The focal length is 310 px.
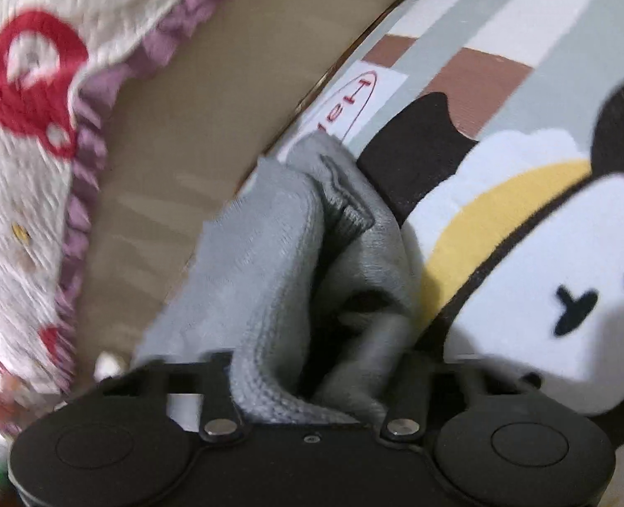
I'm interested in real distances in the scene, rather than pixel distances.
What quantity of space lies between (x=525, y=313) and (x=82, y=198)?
49.3cm

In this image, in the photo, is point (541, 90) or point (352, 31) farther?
point (352, 31)

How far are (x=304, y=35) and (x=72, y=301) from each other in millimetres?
547

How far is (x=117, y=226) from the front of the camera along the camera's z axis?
0.400 metres

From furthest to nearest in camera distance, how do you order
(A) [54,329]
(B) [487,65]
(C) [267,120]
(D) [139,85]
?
(A) [54,329] → (C) [267,120] → (D) [139,85] → (B) [487,65]

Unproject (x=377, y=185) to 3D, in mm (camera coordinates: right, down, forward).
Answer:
(45, -48, 207)

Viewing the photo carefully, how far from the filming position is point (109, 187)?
35.7 centimetres

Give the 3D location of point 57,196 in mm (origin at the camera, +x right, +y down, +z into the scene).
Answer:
(-364, -86, 323)

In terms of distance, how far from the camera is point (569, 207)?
10.2 centimetres

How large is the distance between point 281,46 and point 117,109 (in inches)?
8.22

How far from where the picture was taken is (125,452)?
4.1cm

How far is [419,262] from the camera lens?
15.8 cm

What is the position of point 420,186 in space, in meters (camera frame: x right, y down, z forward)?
(0.066, -0.041, 0.178)

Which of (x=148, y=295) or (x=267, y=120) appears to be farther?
(x=148, y=295)

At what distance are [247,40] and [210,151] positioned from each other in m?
0.153

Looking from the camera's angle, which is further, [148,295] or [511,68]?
[148,295]

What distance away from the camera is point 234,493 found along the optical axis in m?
0.038

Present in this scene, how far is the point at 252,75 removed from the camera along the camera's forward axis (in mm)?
322

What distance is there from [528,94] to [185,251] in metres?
0.481

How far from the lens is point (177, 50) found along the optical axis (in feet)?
0.884

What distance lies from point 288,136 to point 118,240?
11.97 inches

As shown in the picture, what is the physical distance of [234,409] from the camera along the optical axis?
0.061m

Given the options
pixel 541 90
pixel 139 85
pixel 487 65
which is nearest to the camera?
pixel 541 90
